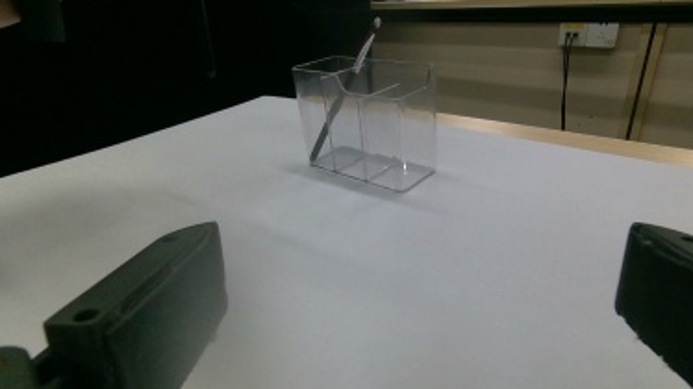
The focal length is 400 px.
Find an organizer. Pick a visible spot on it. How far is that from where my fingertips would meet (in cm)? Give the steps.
Where the fingertips would meet: at (414, 232), depth ≈ 11.2 cm
Organizer: at (371, 121), depth ≈ 33.9 cm
Ahead = object depth - fingertip depth = 33.9 - 11.2 = 22.7 cm
Right of the fingertips ≈ -1.8 cm
Down from the fingertips ≈ -8.0 cm
Straight-line distance = √(ahead² + right² + down²) = √(22.7² + (-1.8)² + (-8.0)²) = 24.1 cm
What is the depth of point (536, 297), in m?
0.24
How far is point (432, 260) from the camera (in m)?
0.27
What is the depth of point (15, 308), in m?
0.26
